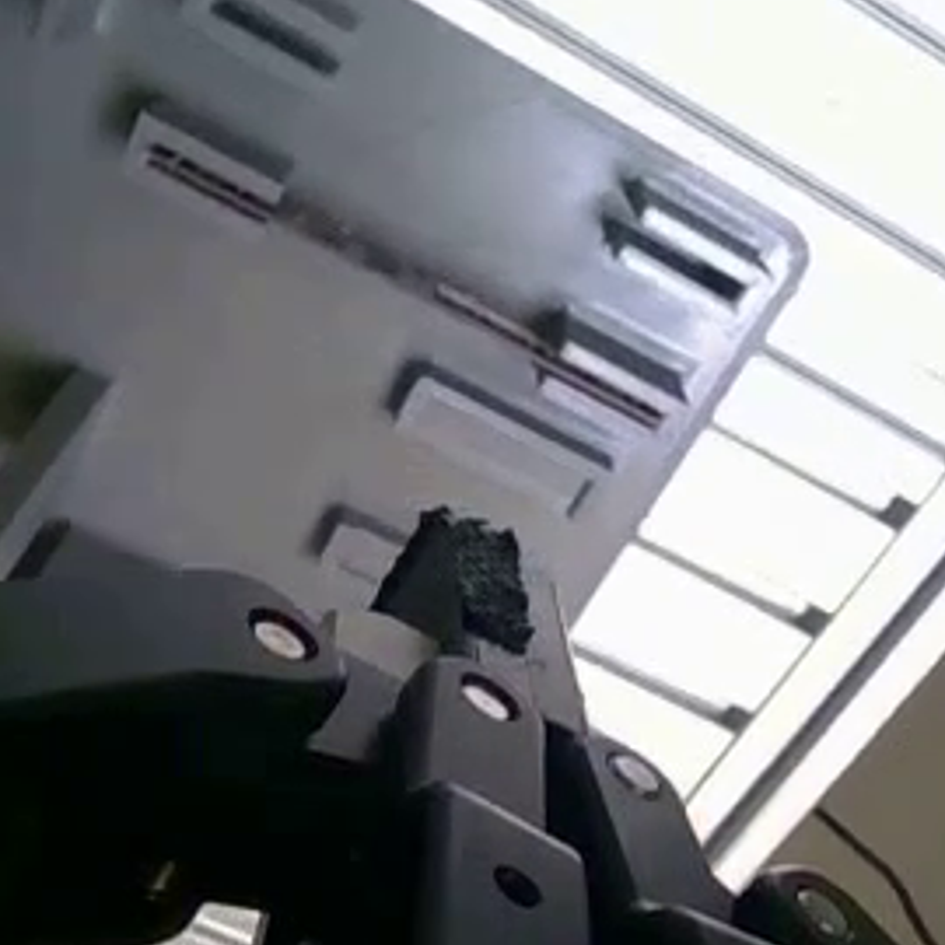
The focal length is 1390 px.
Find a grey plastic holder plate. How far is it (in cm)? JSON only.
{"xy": [190, 166], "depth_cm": 31.8}
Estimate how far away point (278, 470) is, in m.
0.373
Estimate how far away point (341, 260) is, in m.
0.343
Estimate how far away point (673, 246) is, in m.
0.336
